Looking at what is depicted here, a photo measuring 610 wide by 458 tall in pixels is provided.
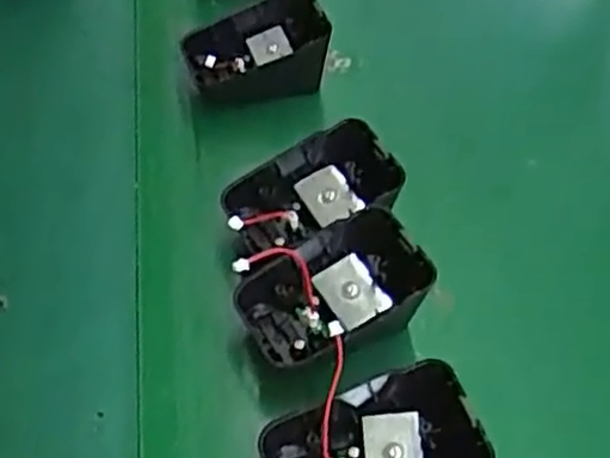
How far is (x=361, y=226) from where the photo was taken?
12.74 inches

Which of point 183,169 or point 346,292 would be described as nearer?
point 346,292

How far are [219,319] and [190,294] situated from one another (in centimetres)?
1.7

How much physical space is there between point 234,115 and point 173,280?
0.334 ft

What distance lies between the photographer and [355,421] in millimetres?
291

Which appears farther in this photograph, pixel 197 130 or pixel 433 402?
pixel 197 130

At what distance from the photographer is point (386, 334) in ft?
1.083

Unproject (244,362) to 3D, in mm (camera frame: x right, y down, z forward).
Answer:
(-24, 53, 325)

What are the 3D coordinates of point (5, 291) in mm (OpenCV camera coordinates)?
(-121, 25, 327)

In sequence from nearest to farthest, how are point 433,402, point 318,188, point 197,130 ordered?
1. point 433,402
2. point 318,188
3. point 197,130

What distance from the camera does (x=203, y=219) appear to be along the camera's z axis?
36.3 cm

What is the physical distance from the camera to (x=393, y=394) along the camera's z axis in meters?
0.288

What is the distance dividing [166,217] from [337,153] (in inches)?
3.14

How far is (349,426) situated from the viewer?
0.296 m

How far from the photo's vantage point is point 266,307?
0.326 metres

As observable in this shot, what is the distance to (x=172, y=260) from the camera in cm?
35.1

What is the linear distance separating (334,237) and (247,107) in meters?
0.115

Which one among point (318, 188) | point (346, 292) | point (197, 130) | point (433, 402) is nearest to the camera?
point (433, 402)

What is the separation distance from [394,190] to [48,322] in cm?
14.6

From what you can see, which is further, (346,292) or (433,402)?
(346,292)

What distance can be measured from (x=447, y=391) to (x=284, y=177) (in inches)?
4.89

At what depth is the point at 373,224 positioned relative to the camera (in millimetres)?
321

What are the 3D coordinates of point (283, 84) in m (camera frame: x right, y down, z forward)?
(-0.011, -0.071, 0.413)
